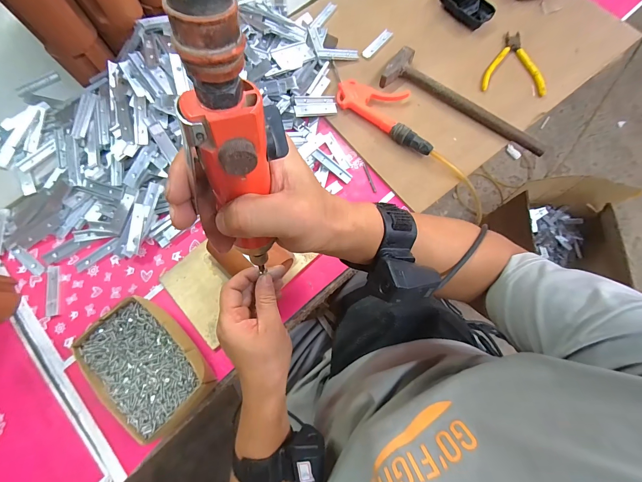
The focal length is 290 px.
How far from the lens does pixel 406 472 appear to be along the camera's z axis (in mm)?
238

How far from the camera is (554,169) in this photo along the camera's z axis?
113.2cm

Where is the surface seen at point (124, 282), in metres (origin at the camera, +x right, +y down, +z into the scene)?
(-0.315, 0.066, 0.469)

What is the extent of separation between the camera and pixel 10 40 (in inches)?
21.79

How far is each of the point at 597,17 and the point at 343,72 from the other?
46.1cm

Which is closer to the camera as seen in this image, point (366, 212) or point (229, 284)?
point (366, 212)

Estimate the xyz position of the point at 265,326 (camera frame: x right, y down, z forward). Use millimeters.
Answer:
(-60, 92, 318)

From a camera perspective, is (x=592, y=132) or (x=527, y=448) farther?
(x=592, y=132)

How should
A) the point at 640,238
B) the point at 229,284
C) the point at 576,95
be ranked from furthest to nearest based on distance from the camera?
the point at 576,95
the point at 640,238
the point at 229,284

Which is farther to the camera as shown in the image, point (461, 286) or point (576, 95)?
point (576, 95)

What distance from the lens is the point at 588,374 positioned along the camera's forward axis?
0.21 m

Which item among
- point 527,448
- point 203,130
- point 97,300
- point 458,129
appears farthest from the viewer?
point 458,129

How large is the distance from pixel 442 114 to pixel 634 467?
0.50 m

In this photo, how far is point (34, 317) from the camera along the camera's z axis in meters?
0.45

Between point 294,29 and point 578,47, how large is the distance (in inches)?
20.44

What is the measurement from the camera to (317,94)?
1.738 ft

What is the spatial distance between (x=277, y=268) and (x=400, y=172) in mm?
281

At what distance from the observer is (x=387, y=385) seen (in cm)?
34.9

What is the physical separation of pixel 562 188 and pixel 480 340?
0.68 meters

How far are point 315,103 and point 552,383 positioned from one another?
50.0 centimetres

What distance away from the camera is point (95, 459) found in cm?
39.7

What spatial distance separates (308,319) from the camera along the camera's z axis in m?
0.60

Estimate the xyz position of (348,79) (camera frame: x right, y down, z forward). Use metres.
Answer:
(0.051, -0.300, 0.542)
